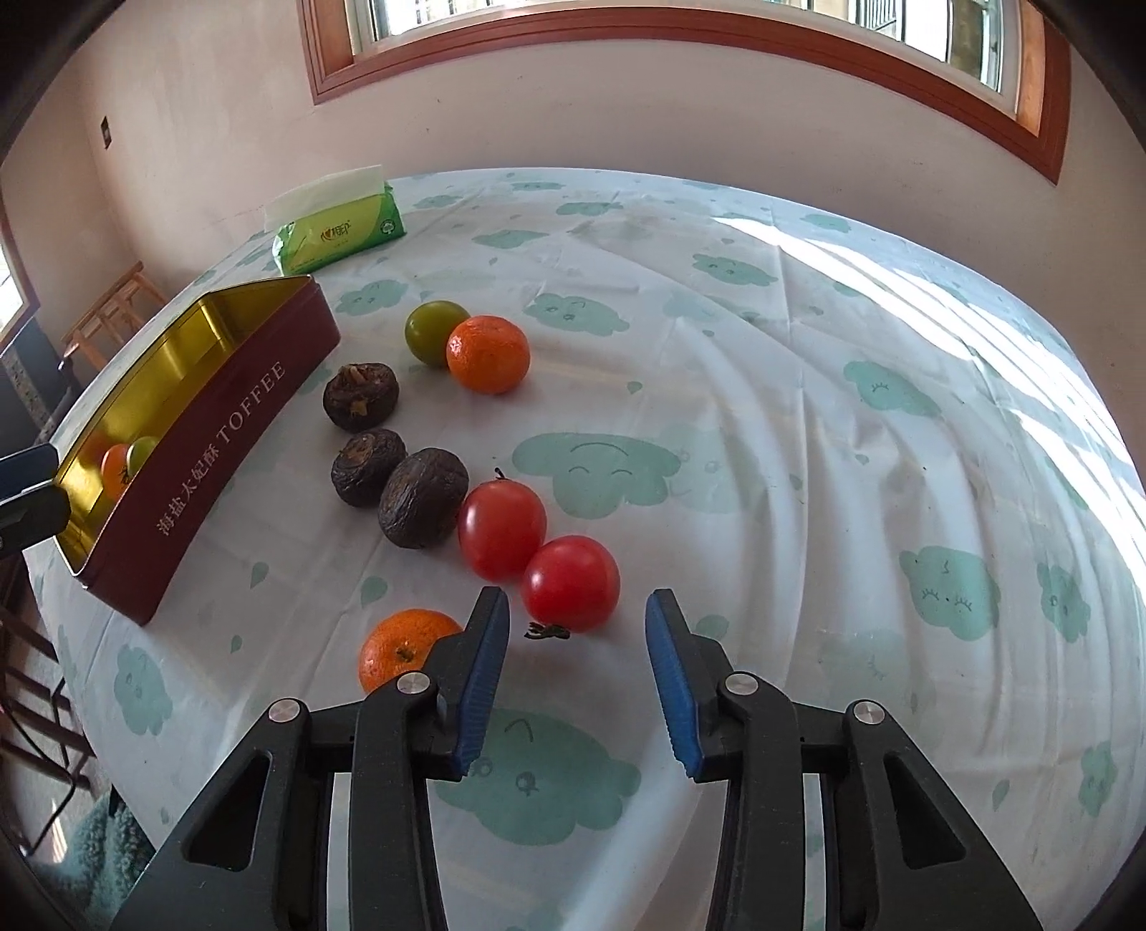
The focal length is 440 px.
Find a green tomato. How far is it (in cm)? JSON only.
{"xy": [431, 321], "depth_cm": 20.9}
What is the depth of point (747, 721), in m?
0.068
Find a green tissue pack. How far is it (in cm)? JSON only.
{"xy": [331, 218], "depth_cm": 31.9}
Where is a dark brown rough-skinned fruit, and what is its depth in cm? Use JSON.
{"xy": [423, 493], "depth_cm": 14.5}
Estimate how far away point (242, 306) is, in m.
0.264
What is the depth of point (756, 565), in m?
0.152
